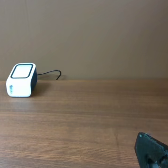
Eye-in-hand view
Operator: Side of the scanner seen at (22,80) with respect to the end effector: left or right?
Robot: left
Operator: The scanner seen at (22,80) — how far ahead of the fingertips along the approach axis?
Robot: about 39.9 centimeters
